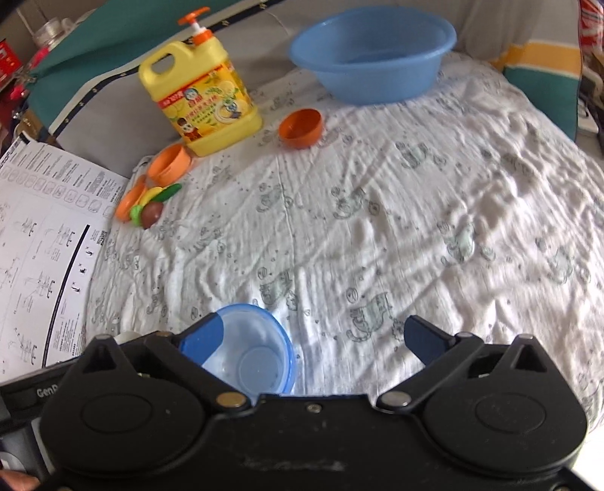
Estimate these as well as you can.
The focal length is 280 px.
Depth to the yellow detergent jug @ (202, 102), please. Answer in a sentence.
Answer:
As far as I can tell, the yellow detergent jug @ (202, 102) is 39.7 centimetres from the camera.
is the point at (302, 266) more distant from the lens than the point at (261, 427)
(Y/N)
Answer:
Y
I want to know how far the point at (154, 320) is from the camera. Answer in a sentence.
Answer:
The point at (154, 320) appears at a camera distance of 32.3 centimetres.
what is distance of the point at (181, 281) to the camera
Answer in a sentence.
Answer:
Relative to the camera, the point at (181, 281) sits at a depth of 33.9 centimetres.
